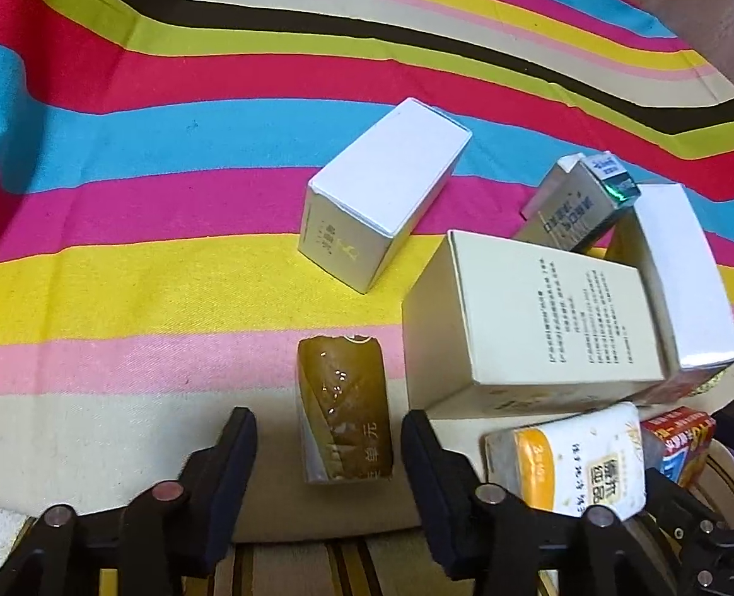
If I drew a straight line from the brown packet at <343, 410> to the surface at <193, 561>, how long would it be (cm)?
Roughly 6.3 cm.

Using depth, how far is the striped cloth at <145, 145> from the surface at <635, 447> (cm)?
Roughly 27.5 cm.

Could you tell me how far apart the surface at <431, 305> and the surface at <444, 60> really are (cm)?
Roughly 26.5 cm.

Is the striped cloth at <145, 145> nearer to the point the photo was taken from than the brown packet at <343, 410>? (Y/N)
N.

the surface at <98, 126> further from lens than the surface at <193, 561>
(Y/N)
Y.

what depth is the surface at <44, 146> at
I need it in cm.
Roughly 15.1 cm.

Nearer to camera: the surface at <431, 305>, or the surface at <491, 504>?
The surface at <491, 504>.

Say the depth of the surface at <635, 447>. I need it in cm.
Roughly 12.5 cm.

